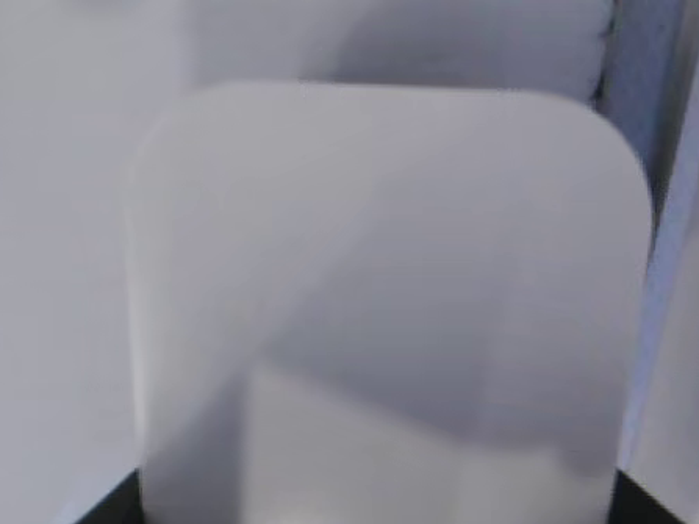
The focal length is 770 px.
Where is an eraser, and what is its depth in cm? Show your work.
Position in the image: (388, 393)
Endpoints: (139, 416), (621, 416)
Apparent span = 621 - 139 = 482 px
True span ≈ 6.0 cm
Depth = focal length × true span / apparent span = 770 × 6.0 / 482 = 9.6 cm
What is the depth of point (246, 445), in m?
0.10
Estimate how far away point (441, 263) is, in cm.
9.0
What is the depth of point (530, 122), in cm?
8.5
